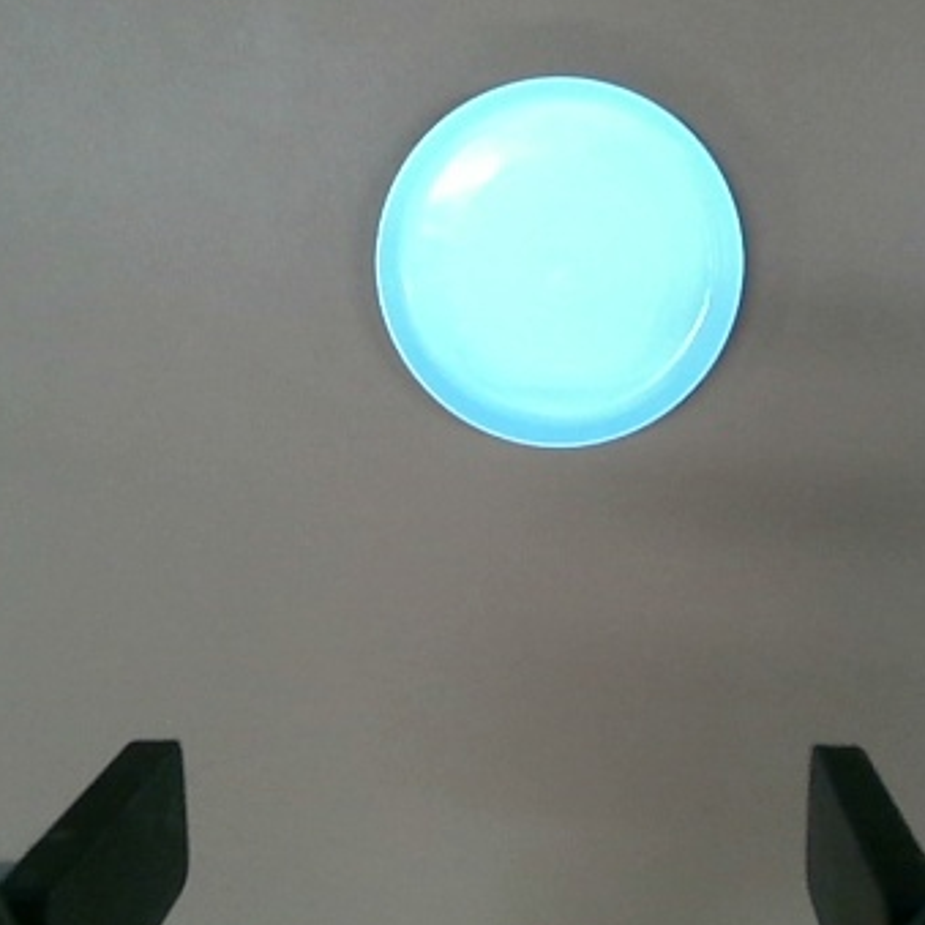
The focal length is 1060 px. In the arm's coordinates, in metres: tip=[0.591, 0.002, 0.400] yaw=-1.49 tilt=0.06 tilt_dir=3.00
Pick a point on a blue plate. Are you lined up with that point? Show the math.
Blue plate: at (558, 230)
Going straight down, the gripper lands at: (552, 415)
Offset right in the image ≈ 0.005 m
Offset up in the image ≈ 0.096 m
Image right, in the arm's axes = (cos(yaw), sin(yaw)) = (cos(-1.49), sin(-1.49)) = (0.081, -0.997)
Image up, in the arm's axes = (-sin(yaw), cos(yaw)) = (0.997, 0.081)
Move = offset right × image right + offset up × image up = 0.005 × (0.081, -0.997) + 0.096 × (0.997, 0.081) = (0.096, 0.003) m
Target = tip + move = (0.591, 0.002) + (0.096, 0.003) = (0.687, 0.005) m
Distance to move = √(0.096² + 0.003²) = 0.096 m
Lined up (within 0.02 m)? 0.096 ≥ 0.02, so no
